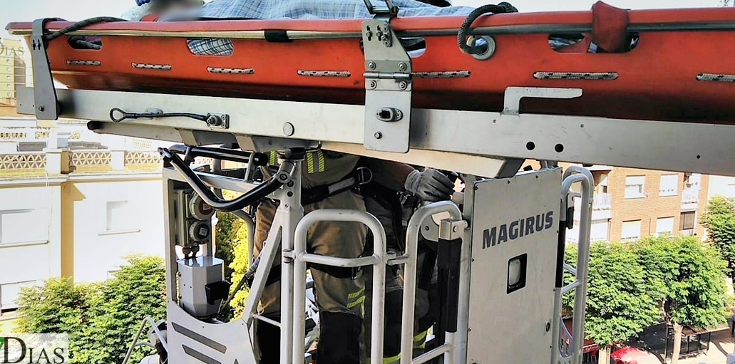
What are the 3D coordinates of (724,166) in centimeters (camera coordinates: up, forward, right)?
(3, 122, 73)

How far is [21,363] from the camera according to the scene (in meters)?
11.7

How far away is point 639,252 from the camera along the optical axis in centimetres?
1418

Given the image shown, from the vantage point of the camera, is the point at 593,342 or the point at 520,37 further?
the point at 593,342

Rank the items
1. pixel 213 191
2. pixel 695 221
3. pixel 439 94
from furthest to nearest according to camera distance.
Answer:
pixel 695 221, pixel 213 191, pixel 439 94

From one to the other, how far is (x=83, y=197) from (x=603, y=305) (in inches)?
460

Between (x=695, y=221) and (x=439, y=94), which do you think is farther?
(x=695, y=221)

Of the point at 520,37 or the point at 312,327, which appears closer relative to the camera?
the point at 520,37

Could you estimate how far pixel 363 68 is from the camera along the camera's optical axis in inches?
63.1

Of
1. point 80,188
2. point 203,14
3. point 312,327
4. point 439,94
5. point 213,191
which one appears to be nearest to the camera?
point 439,94

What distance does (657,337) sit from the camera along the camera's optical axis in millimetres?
15829

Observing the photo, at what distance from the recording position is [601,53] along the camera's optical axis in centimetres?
132

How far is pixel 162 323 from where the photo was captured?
289cm

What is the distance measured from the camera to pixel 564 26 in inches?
50.7

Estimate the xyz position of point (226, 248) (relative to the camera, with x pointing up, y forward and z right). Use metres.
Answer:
(-1.29, 11.80, -2.75)

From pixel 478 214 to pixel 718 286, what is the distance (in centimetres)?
1428

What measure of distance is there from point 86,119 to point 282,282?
91 cm

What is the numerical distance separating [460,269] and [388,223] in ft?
2.89

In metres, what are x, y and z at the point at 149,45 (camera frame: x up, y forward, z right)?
(0.43, 1.92, -0.69)

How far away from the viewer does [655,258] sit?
45.9 feet

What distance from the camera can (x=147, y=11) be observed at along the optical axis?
2152 mm

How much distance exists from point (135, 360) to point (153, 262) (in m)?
2.09

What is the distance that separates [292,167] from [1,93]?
14850 mm
